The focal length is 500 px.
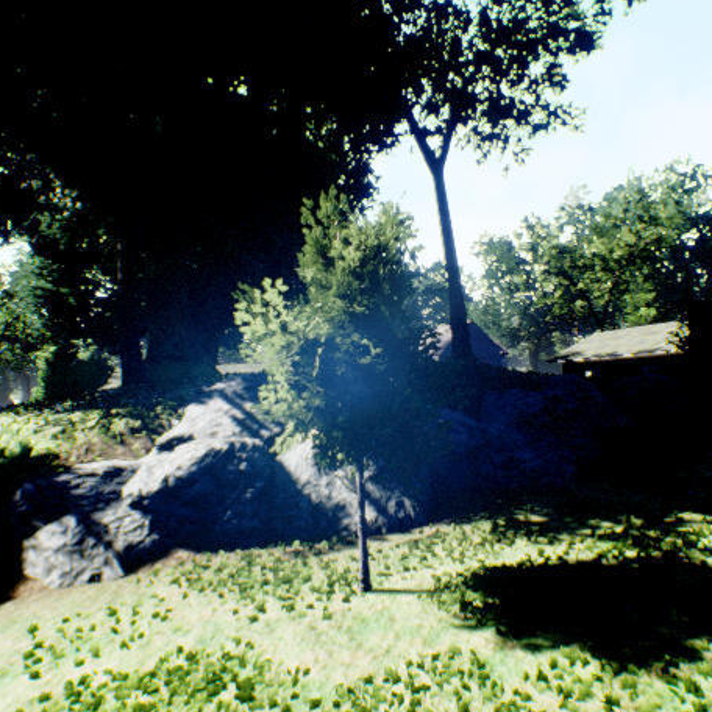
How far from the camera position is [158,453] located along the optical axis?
1022 cm

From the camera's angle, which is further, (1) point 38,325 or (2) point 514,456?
(1) point 38,325

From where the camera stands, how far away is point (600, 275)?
5806cm

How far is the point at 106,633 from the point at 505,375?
43.3 feet

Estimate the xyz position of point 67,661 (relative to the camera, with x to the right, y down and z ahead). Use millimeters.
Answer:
(-2870, 3058, 5435)

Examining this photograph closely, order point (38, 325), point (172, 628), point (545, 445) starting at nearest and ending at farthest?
point (172, 628) < point (545, 445) < point (38, 325)

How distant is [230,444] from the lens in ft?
30.7

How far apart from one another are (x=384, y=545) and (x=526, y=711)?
440 cm

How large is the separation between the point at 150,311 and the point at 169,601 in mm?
20469

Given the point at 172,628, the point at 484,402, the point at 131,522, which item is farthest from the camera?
the point at 484,402

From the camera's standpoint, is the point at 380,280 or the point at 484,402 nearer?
the point at 380,280

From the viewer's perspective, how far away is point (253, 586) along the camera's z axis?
22.6 feet

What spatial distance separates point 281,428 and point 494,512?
4.47 meters

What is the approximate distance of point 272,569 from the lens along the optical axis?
742 cm

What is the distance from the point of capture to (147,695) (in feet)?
15.3

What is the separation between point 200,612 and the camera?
248 inches

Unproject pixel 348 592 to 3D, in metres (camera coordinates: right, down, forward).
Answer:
(-0.06, 2.90, 6.35)

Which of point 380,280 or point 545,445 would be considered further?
point 545,445

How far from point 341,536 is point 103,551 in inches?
143

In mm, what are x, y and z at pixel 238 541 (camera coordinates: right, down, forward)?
(-1925, 3067, 8681)

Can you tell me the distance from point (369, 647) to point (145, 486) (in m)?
5.43

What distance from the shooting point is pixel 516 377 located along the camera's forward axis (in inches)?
653

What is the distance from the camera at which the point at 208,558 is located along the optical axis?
8.15 meters
